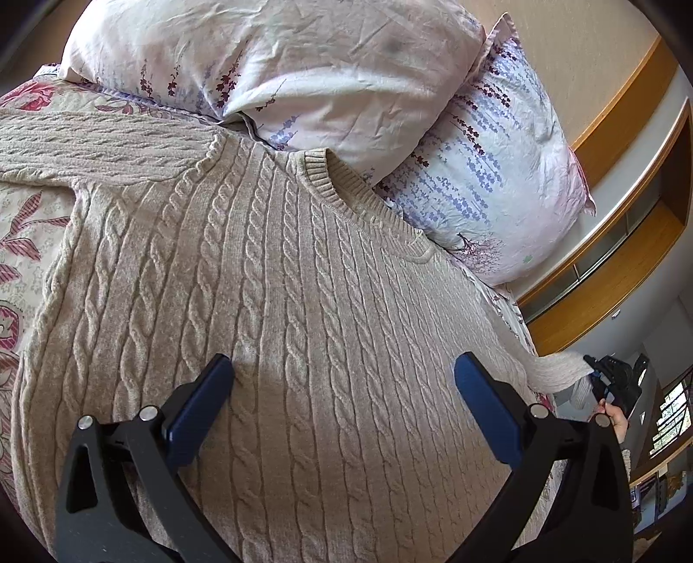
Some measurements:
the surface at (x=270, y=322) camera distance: 0.134 metres
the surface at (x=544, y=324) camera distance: 1.381 metres
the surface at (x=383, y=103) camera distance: 0.238 metres
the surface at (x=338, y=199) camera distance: 0.285 metres
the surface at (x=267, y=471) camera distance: 0.086 metres
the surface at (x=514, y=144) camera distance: 0.303 metres
